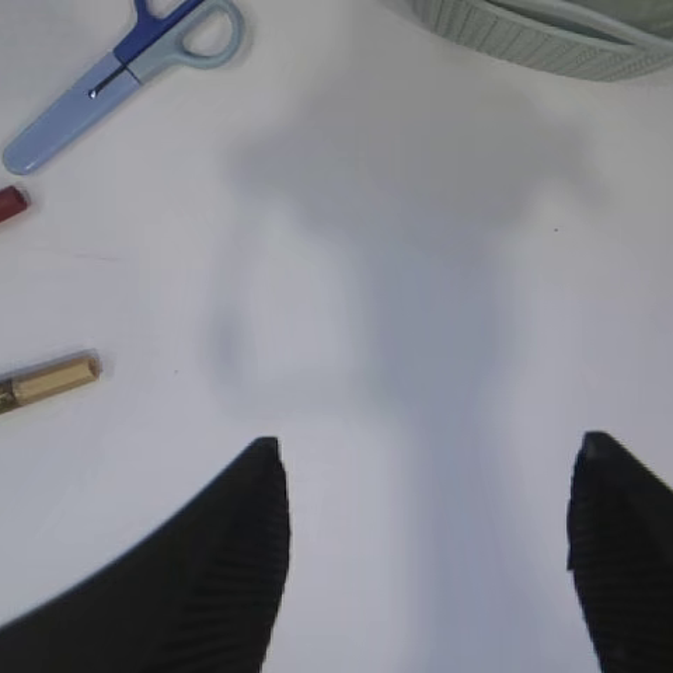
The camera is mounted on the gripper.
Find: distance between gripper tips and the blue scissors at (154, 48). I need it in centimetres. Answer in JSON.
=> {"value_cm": 26.7}
